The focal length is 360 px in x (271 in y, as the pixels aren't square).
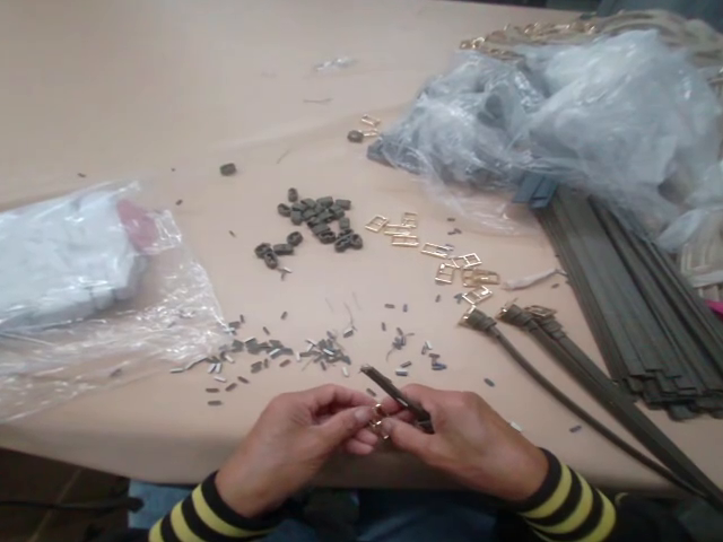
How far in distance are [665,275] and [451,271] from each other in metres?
0.208

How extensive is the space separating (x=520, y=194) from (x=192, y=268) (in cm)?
38.3

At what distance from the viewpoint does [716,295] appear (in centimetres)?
33.7

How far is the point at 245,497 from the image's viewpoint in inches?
7.04

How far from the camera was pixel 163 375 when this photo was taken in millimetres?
293

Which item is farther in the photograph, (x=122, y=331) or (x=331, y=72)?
(x=331, y=72)

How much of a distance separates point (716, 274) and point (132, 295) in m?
0.558

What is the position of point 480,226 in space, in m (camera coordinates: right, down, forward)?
(0.138, -0.068, 0.424)

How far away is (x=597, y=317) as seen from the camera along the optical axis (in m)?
0.338

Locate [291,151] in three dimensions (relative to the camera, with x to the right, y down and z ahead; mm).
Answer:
(-94, -212, 511)

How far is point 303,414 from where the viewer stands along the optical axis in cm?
22.7

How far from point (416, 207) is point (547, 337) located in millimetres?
244

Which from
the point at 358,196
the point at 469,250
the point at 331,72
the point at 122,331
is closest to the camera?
the point at 122,331

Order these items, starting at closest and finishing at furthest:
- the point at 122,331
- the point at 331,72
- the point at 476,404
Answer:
the point at 476,404, the point at 122,331, the point at 331,72

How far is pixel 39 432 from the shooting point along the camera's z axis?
10.56 inches

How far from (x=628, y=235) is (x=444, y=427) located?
34.5cm

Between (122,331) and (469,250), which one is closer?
(122,331)

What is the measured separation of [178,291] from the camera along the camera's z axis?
348 mm

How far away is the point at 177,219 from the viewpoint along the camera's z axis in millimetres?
413

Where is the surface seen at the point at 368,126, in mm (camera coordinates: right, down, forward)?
(12, -278, 557)

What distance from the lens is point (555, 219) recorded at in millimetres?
425

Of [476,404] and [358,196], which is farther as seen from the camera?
[358,196]

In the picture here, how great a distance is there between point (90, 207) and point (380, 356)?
1.102 feet
